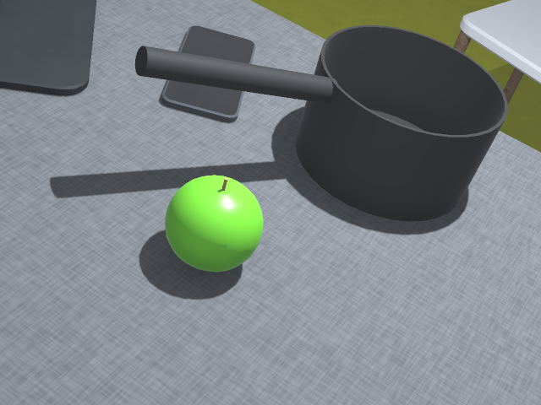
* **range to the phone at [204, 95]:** 0.79 m
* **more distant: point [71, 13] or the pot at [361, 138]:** point [71, 13]
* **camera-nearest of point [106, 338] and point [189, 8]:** point [106, 338]
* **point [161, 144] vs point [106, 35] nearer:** point [161, 144]
